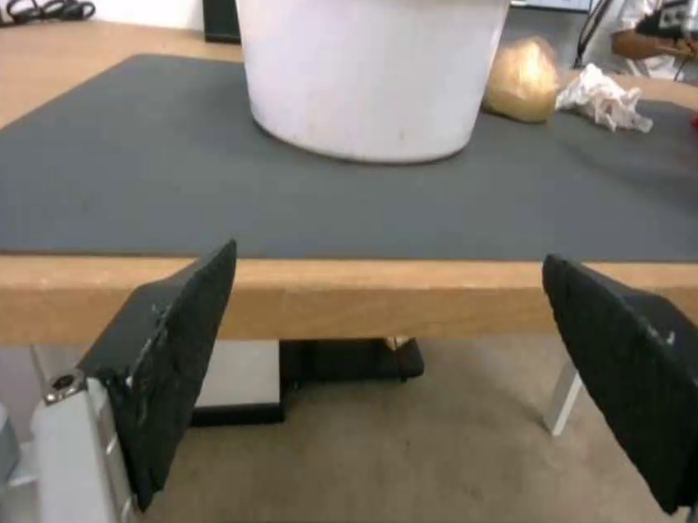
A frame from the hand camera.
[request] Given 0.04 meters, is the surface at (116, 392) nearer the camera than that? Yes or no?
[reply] no
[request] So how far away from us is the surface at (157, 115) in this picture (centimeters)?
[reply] 33.0 centimeters
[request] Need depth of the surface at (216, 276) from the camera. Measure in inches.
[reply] 4.6 inches
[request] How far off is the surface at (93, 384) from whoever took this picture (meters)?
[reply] 0.076 meters
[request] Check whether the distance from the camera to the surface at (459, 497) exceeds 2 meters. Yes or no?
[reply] no
